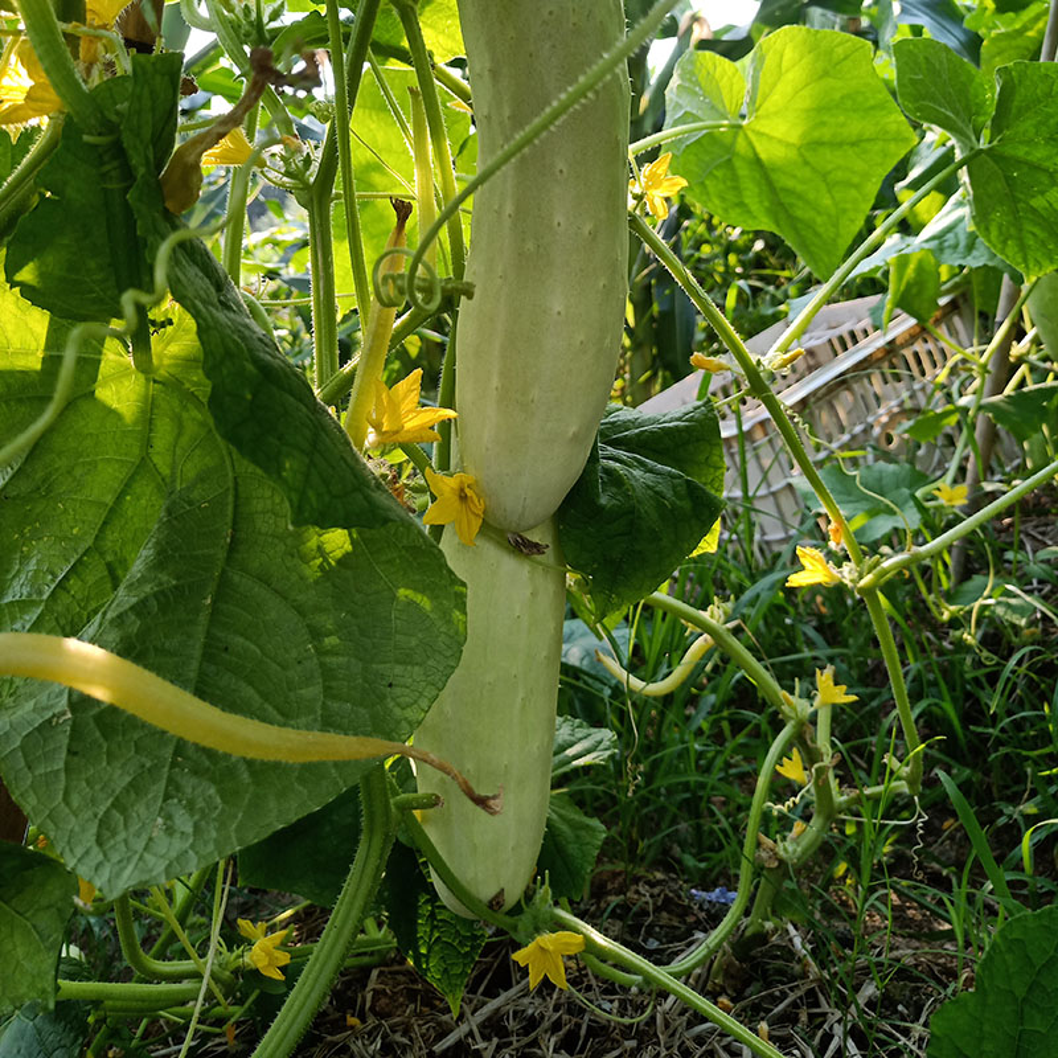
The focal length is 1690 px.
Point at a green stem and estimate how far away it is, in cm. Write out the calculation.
Pixel: (749, 376)
Edge pixels: (635, 214), (862, 558)
Apparent size = sqrt((862 - 635)^2 + (558 - 214)^2) = 412 px
Actual size ≈ 19.7 cm
Depth = focal length * actual size / apparent size = 1690 * 19.7 / 412 = 80.8 cm
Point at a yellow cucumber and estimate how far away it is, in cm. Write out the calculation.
Pixel: (497, 716)
Edge pixels: (466, 914), (529, 533)
Apparent size = sqrt((529 - 466)^2 + (914 - 533)^2) = 386 px
Actual size ≈ 16.7 cm
Depth = focal length * actual size / apparent size = 1690 * 16.7 / 386 = 73.1 cm
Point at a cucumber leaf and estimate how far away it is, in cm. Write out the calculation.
Pixel: (790, 138)
Edge pixels: (673, 77), (880, 183)
Apparent size = sqrt((880 - 673)^2 + (183 - 77)^2) = 233 px
Actual size ≈ 12.2 cm
Depth = focal length * actual size / apparent size = 1690 * 12.2 / 233 = 88.5 cm
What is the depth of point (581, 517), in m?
0.736
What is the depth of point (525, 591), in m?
0.730
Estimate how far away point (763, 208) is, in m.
0.911
